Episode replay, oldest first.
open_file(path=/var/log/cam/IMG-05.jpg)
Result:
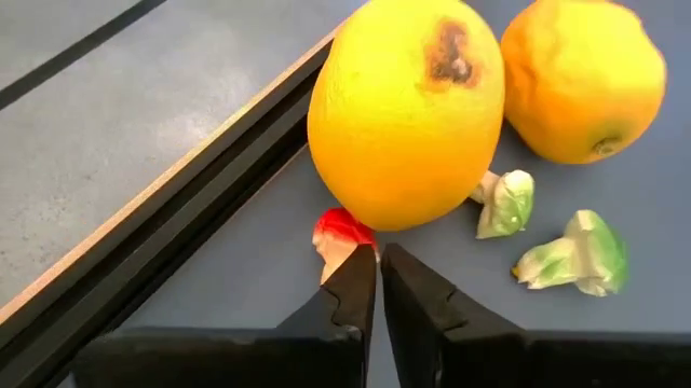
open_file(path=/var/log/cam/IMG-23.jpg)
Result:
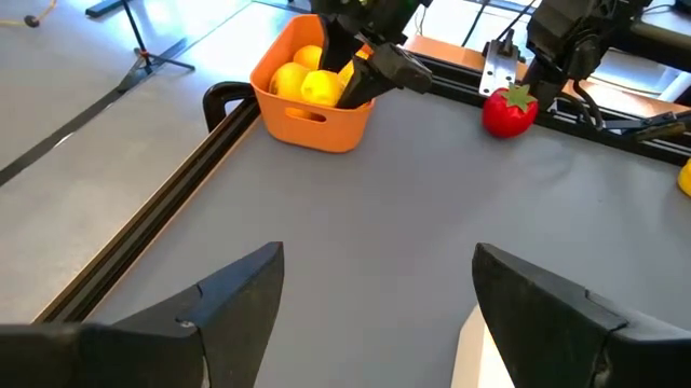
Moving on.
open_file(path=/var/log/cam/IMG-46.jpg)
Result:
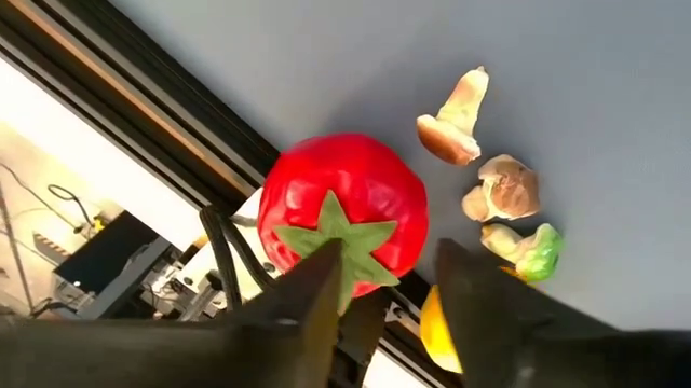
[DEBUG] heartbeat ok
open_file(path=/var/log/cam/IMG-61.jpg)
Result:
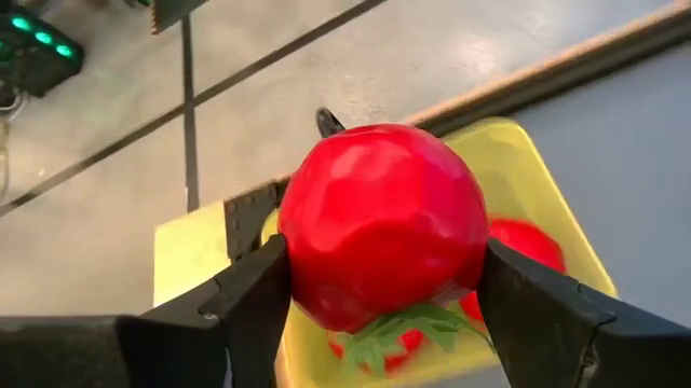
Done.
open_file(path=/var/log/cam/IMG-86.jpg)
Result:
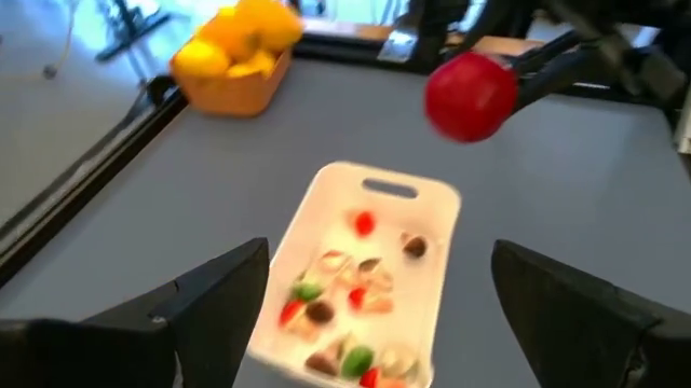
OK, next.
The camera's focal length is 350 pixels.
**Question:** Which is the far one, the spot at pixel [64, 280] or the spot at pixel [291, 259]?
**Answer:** The spot at pixel [64, 280].

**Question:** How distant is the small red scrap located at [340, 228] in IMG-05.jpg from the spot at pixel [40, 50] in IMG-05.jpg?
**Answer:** Approximately 1656 millimetres.

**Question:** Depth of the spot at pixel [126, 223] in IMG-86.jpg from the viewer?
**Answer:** Its depth is about 418 millimetres.

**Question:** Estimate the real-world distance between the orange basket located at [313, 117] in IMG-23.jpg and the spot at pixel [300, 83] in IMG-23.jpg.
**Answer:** Roughly 44 millimetres.

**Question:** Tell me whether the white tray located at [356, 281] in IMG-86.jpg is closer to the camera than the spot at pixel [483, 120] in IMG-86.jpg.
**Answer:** no

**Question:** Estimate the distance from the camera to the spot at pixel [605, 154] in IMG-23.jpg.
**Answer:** 488 millimetres.

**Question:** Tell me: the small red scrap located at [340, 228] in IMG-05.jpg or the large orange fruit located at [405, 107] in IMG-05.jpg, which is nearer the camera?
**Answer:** The closer one is the large orange fruit.

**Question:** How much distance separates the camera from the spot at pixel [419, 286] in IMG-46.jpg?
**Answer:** I'd estimate 213 millimetres.

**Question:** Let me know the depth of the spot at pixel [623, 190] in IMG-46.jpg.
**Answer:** It's 142 millimetres away.

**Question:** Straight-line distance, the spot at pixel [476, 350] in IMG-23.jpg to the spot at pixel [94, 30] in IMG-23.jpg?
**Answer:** Around 2641 millimetres.

